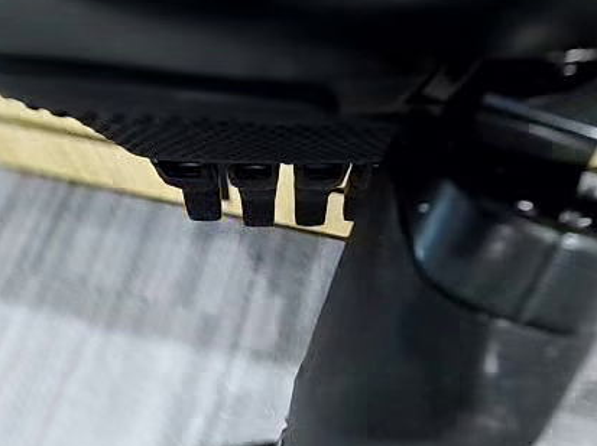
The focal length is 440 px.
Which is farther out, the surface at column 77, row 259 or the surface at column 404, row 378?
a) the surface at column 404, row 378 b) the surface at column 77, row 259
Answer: b) the surface at column 77, row 259
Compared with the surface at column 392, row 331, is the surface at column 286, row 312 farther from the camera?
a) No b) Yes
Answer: b) Yes
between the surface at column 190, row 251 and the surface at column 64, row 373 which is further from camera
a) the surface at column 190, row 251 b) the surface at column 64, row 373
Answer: a) the surface at column 190, row 251
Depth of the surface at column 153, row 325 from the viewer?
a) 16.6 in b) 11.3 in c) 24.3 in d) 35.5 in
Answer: c) 24.3 in
